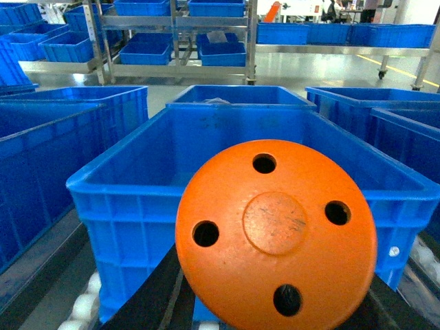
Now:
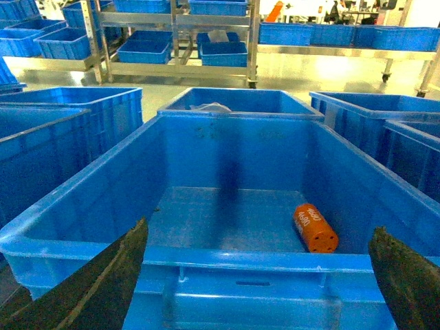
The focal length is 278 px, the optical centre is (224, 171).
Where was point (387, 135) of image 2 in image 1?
[373, 121]
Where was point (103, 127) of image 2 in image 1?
[115, 121]
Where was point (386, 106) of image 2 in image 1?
[376, 98]
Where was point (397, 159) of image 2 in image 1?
[381, 140]
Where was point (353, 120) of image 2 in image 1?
[344, 110]
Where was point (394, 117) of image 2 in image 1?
[379, 106]
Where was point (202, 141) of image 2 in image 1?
[207, 131]
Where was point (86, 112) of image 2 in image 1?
[102, 106]
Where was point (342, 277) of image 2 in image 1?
hidden
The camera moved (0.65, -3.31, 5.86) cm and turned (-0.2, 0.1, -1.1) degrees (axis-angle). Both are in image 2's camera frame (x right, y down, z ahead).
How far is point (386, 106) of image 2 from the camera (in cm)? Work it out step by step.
Same point in image 1: (376, 98)
Lens distortion: small
With the camera's turn undone = (376, 98) rotated by (0.2, -0.1, 1.1) degrees = (377, 100)
Parallax in x = 377 - 386 = -9 px, too small to triangulate
Estimated depth ~ 98.9 cm
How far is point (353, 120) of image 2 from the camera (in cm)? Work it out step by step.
Same point in image 1: (344, 110)
Lens distortion: small
With the camera's turn undone = (344, 110) rotated by (0.2, -0.1, 1.1) degrees = (345, 111)
Parallax in y = 111 - 120 = -9 px, too small to triangulate
Estimated depth ~ 66.5 cm
